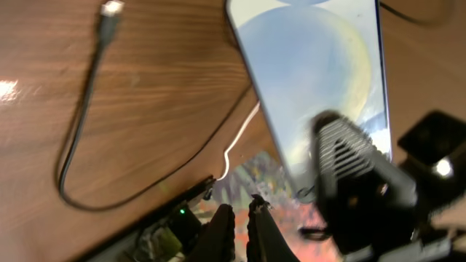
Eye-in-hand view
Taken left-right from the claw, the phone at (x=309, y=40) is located 4 cm right.
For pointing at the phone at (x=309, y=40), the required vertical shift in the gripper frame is up.
